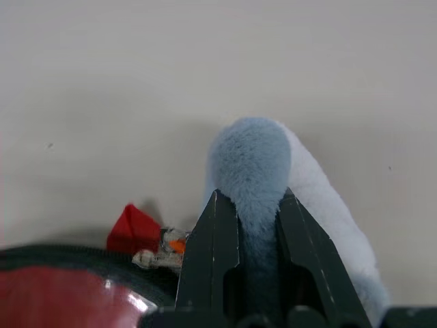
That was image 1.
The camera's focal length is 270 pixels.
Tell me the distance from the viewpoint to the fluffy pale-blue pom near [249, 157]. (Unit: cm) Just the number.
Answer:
8.1
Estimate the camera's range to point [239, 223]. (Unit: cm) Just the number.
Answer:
7.3
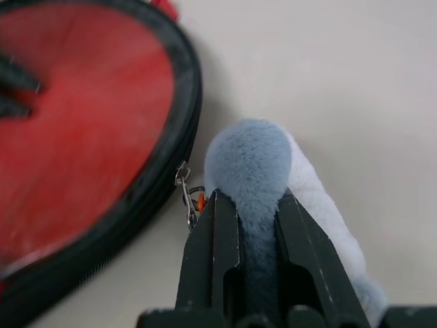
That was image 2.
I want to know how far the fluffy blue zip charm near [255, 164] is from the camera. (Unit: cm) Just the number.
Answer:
8.1
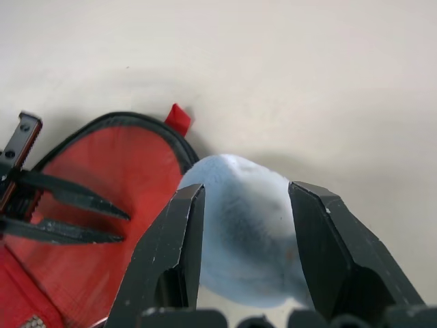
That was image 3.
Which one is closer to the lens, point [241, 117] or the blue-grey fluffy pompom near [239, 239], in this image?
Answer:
blue-grey fluffy pompom near [239, 239]
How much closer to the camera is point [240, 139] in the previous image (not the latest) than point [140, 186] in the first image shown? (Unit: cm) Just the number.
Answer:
7.0
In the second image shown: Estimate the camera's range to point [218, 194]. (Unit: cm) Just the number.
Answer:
8.3
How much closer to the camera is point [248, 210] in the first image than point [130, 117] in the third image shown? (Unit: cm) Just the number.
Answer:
15.7
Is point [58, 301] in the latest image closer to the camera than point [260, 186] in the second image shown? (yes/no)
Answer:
No
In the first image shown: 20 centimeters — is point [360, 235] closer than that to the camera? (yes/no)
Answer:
Yes
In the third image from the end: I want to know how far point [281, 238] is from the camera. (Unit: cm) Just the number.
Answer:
6.8
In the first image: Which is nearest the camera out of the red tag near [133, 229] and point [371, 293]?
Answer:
point [371, 293]
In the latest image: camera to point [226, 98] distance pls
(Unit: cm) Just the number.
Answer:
23.5
